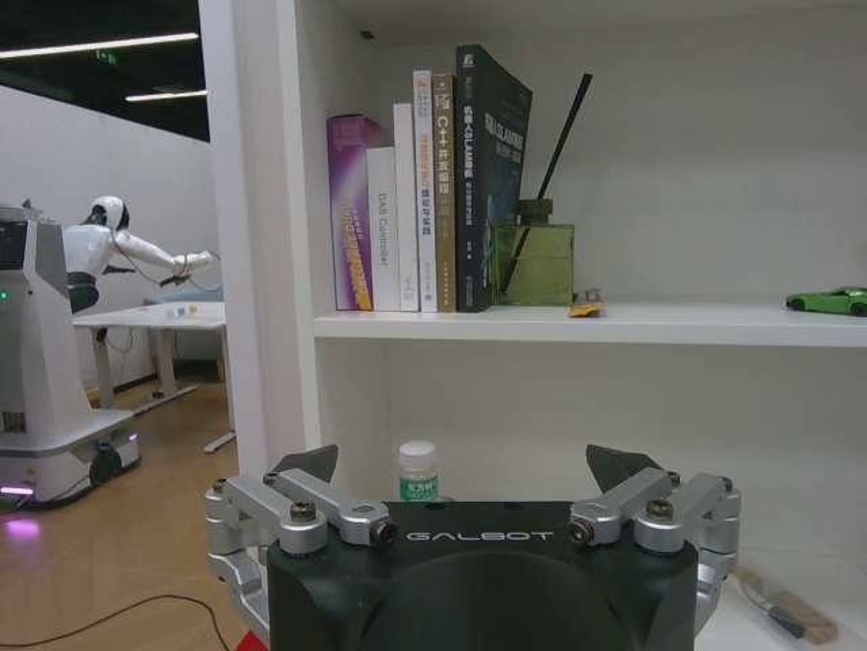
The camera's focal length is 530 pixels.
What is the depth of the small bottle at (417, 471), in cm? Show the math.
Real size ≈ 3.9 cm
Edge pixels: (400, 472), (437, 470)
Size in pixels = √((437 - 400)² + (472 - 470)²) = 37 px
Distance from the camera = focal length · real size / size in pixels = 530 · 3.9 / 37 = 55.9 cm
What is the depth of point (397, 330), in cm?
51.5
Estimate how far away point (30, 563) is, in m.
1.99
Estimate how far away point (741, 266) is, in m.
0.66
